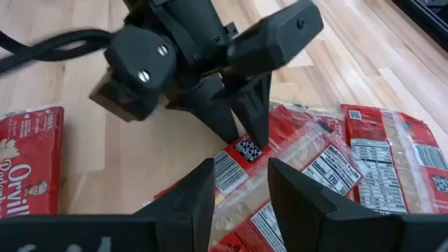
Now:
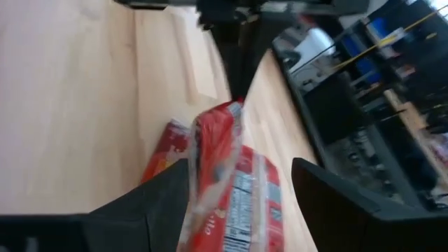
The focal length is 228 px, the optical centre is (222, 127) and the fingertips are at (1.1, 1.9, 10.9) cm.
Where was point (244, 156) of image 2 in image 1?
[369, 119]
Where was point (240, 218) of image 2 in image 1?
[387, 197]
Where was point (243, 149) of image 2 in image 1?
[364, 112]
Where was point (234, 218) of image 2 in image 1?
[379, 198]
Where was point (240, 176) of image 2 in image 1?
[370, 146]
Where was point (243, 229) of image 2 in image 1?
[396, 211]
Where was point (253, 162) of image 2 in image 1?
[385, 123]
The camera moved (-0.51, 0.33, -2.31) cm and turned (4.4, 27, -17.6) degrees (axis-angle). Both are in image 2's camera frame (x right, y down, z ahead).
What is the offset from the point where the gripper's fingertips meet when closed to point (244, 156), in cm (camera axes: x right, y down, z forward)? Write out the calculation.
In image 1: (369, 119)
Lens distortion: small
Without the rotation = (369, 119) rotated by (-4.4, -27, 17.6) degrees = (241, 160)
Disparity in y = 160 − 156 = 4 px, too small to triangulate
Depth ≈ 33.5 cm
Right of the camera = (x − centre x) × depth / focal length = (244 − 222) × 33.5 / 228 = 3.2 cm
Down from the camera = (y − centre y) × depth / focal length = (156 − 127) × 33.5 / 228 = 4.3 cm
From the fingertips = (right, down, depth) − fingertips = (3.2, 4.3, 33.5) − (1.1, 1.9, 10.9) = (2.1, 2.4, 22.6) cm
Would the fingertips close on that exact spot? no
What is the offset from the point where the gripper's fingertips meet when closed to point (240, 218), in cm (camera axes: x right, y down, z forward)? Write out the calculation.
In image 1: (387, 197)
Lens distortion: small
Without the rotation = (387, 197) rotated by (-4.4, -27, 17.6) degrees = (236, 229)
Disparity in y = 229 − 218 = 11 px
Pixels from centre = 229 − 127 = 102 px
Depth = (focal length × move down − pixels from centre × move ahead) / disparity = (228 × 0.33 − 102 × (-2.31)) / 11 = (75.24 − (-235.62)) / 11 = 310.86 / 11 = 28.3 cm
Right of the camera = (x − centre x) × depth / focal length = (240 − 222) × 28.3 / 228 = 2.2 cm
Down from the camera = (y − centre y) × depth / focal length = (218 − 127) × 28.3 / 228 = 11.3 cm
From the fingertips = (right, down, depth) − fingertips = (2.2, 11.3, 28.3) − (1.1, 1.9, 10.9) = (1.1, 9.4, 17.4) cm
Would the fingertips close on that exact spot? no
